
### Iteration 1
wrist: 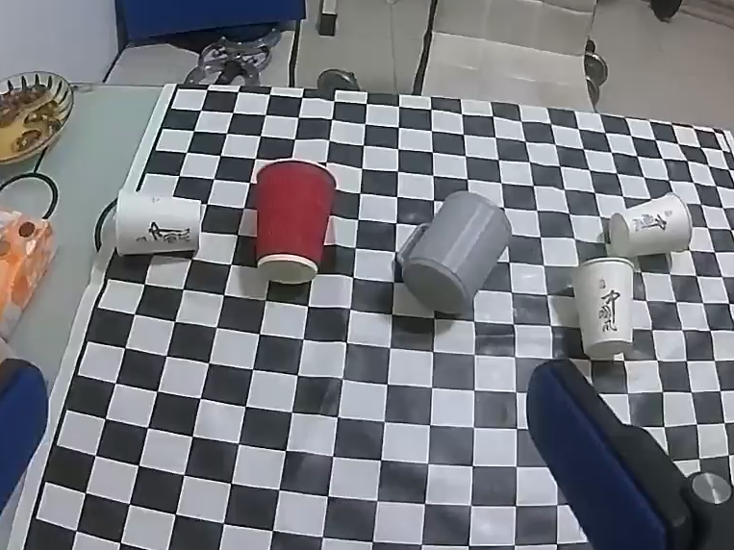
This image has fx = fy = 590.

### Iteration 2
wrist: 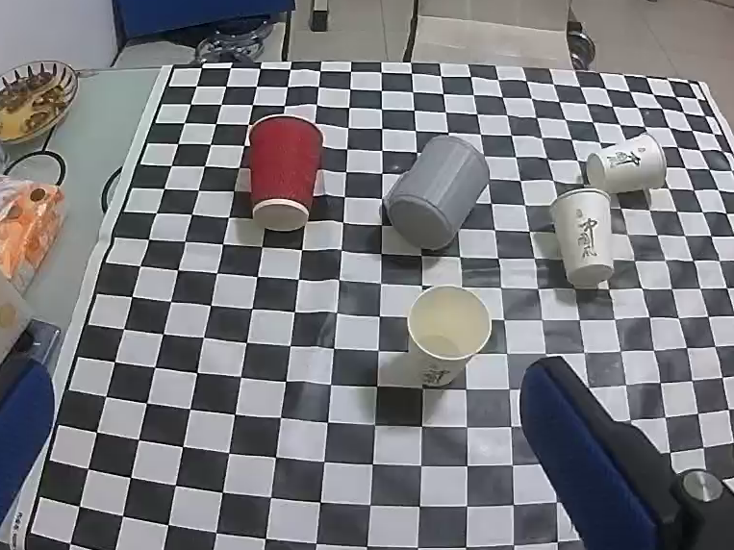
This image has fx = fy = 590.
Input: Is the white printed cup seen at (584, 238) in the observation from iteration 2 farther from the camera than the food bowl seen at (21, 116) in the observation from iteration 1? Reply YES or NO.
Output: NO
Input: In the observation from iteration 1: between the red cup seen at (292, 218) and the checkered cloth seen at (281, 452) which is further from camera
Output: red cup
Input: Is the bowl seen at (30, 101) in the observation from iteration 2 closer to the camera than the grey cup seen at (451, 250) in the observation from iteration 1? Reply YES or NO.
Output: NO
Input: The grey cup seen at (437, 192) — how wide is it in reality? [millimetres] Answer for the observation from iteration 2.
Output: 82
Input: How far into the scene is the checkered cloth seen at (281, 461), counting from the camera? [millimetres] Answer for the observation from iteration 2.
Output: 505
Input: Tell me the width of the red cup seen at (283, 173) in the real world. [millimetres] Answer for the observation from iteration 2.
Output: 77
